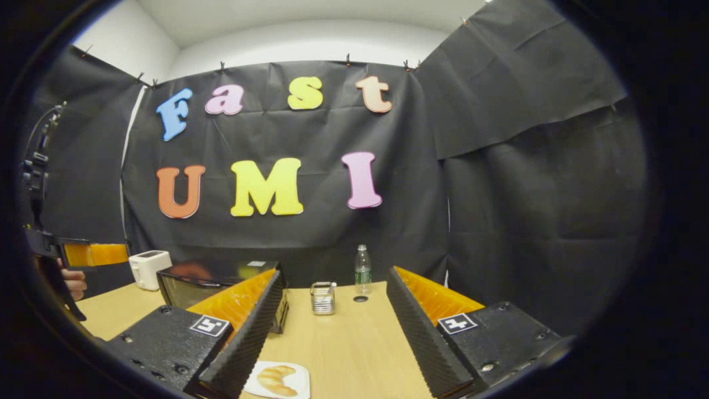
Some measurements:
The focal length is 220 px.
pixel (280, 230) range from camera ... 93 centimetres
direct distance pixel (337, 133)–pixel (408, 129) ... 39 centimetres
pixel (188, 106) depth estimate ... 92 centimetres
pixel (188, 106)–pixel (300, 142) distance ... 86 centimetres
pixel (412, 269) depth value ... 95 centimetres
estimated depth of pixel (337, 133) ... 105 centimetres
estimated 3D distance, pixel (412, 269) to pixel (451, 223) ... 31 centimetres
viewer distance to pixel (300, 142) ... 103 centimetres
